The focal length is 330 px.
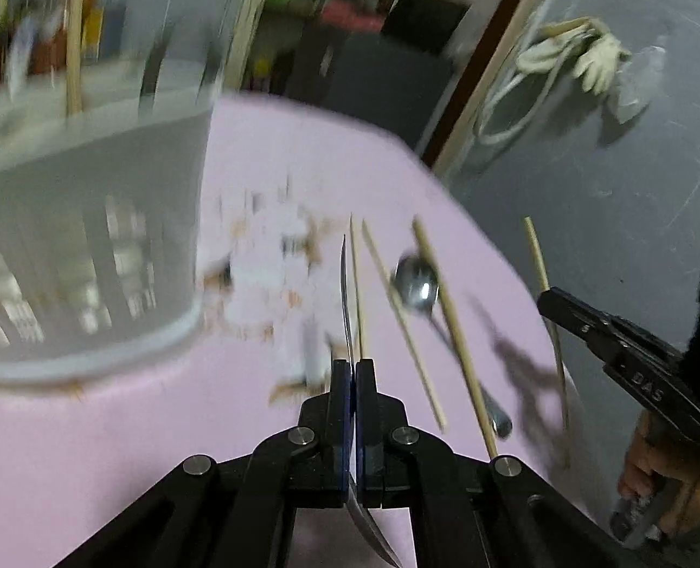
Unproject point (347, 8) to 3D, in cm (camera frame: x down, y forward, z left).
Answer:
(-143.7, 129.4, 1.1)

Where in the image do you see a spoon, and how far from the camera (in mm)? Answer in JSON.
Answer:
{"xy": [346, 292], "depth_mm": 245}

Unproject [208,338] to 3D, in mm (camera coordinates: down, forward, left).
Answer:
(32, 183, 84)

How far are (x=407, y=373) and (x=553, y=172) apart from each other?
2.801 feet

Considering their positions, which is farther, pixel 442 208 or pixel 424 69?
pixel 424 69

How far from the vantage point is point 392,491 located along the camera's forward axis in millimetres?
65

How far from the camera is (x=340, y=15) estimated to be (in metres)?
1.303

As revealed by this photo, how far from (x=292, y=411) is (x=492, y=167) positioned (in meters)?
1.051

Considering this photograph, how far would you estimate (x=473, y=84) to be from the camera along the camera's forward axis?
84.9 centimetres

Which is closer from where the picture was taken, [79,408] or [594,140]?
[79,408]

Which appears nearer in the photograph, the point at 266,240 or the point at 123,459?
the point at 123,459

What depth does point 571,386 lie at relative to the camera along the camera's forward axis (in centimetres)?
26.3

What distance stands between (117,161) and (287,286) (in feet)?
0.522

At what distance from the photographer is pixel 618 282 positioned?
613 millimetres

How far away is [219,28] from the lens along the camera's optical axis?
0.236ft

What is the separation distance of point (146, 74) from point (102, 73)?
0.049 ft

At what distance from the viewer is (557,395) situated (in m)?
0.251

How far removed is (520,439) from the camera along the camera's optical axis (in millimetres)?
207

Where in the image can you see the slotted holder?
[64, 201]
